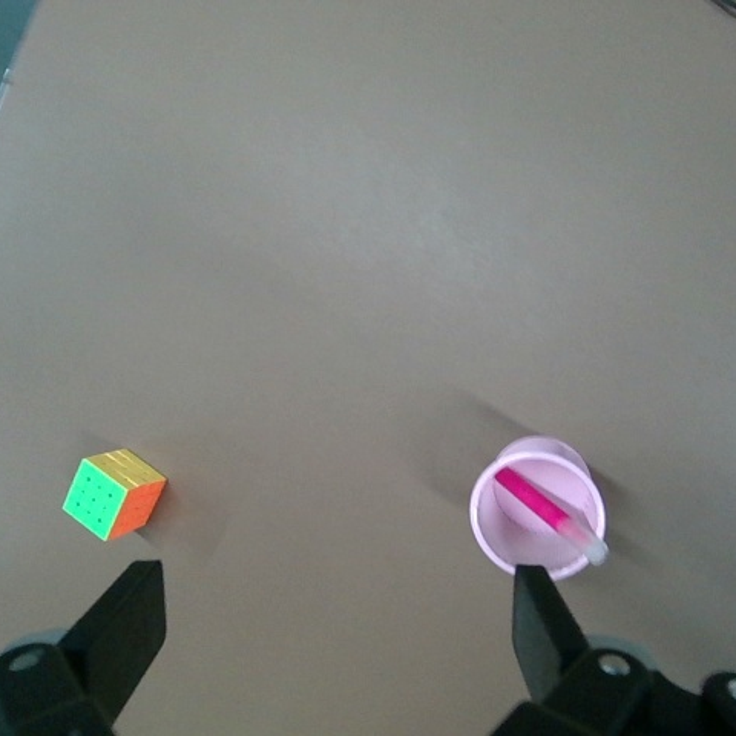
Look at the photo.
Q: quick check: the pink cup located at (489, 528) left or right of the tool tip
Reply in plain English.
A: I'm going with right.
